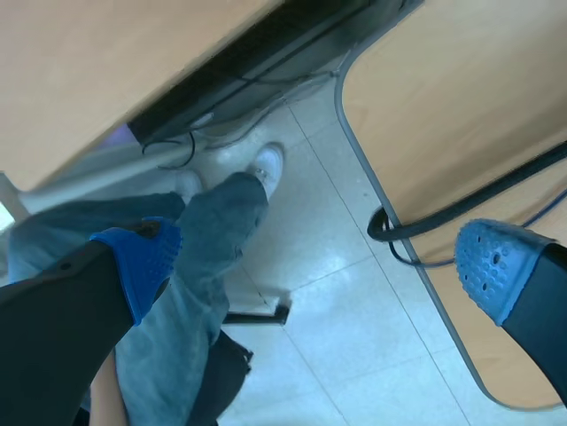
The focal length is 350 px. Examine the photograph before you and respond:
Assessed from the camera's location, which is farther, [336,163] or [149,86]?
[336,163]

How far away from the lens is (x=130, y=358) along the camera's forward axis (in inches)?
28.62

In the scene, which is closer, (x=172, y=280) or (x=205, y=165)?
(x=172, y=280)

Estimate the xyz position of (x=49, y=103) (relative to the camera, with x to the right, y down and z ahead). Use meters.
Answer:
(-0.291, -0.144, 0.423)

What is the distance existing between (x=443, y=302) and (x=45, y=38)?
1.800 feet

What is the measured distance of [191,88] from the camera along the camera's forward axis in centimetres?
53.7

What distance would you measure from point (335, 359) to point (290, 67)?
1116 millimetres

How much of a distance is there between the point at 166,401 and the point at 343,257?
2.335 feet

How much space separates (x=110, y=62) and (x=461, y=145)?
0.389 metres

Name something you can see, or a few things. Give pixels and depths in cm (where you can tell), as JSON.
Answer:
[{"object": "black cable", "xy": [461, 209]}, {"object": "white shoe", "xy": [266, 164], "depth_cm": 110.3}]

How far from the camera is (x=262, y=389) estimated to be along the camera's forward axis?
4.948ft

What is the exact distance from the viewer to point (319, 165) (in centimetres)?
111.9

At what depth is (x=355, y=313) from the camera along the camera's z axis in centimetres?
128.3

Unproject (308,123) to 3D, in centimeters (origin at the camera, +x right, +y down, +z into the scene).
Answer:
(7.1, -30.1, 108.5)

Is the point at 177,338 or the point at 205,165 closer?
the point at 177,338

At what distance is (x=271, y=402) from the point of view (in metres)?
1.528

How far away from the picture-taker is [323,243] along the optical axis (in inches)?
47.67

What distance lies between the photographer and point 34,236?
0.799 m
